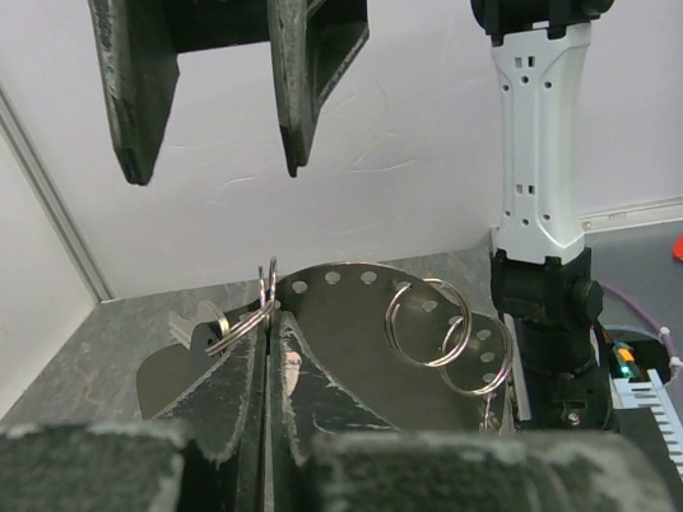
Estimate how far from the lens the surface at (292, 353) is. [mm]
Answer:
112
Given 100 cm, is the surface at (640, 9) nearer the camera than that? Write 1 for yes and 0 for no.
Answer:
1
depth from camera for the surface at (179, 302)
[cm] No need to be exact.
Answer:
93
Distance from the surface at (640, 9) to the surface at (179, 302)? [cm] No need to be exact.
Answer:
77
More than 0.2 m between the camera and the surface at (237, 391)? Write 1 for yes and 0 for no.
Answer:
0
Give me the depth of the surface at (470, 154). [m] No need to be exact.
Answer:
0.81
